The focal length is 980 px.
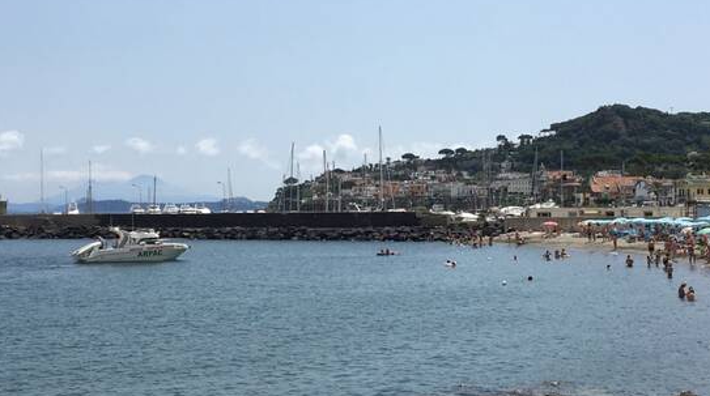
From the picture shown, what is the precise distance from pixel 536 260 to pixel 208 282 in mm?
27495

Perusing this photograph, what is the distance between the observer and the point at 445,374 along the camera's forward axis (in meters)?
29.7

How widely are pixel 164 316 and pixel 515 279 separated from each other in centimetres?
2546

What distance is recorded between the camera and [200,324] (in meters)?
42.4

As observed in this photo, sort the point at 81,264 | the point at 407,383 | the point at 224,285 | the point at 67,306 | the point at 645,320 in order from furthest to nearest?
1. the point at 81,264
2. the point at 224,285
3. the point at 67,306
4. the point at 645,320
5. the point at 407,383

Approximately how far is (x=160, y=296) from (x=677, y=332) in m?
29.8

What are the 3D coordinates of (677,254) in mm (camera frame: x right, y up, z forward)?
(23172, -4034, 70906)

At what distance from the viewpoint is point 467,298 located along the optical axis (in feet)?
169

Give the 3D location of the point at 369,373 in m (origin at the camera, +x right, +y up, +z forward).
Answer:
(0.44, -5.34, 30.08)

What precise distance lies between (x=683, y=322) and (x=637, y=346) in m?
6.63

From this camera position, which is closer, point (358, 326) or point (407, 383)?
point (407, 383)

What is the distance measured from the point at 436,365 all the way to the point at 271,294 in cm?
2532

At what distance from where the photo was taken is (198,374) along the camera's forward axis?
3014cm

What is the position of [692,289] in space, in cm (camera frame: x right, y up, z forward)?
(1613, -438, 4730)

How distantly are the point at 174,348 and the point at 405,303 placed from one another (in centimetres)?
1676

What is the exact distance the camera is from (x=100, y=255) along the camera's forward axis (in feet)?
260

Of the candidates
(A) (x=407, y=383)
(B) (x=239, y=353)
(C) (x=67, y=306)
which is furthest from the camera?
(C) (x=67, y=306)

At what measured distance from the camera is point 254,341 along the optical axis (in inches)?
1454

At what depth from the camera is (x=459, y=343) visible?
35731mm

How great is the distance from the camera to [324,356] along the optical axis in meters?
33.4

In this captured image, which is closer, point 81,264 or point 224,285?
point 224,285

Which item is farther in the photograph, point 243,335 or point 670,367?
point 243,335

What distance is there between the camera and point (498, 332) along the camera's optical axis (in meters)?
38.4
